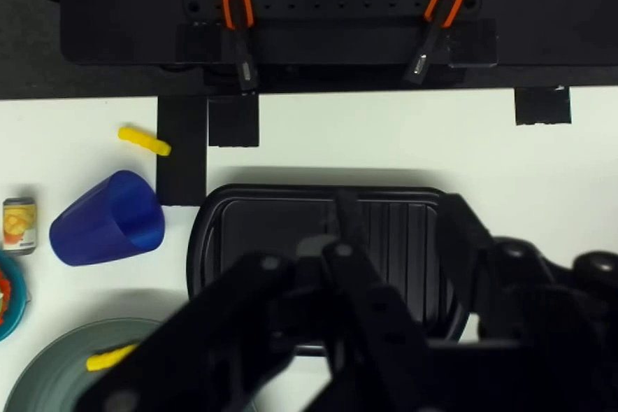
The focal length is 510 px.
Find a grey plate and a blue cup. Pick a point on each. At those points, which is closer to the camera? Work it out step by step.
Grey plate: at (55, 379), depth ≈ 49.2 cm
Blue cup: at (108, 229), depth ≈ 44.1 cm
Compare the depths: 44.1 < 49.2
Closer: blue cup
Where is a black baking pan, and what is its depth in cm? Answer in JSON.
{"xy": [254, 217], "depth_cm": 48.7}
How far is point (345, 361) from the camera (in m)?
0.10
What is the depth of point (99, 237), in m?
0.45
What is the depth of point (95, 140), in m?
0.51
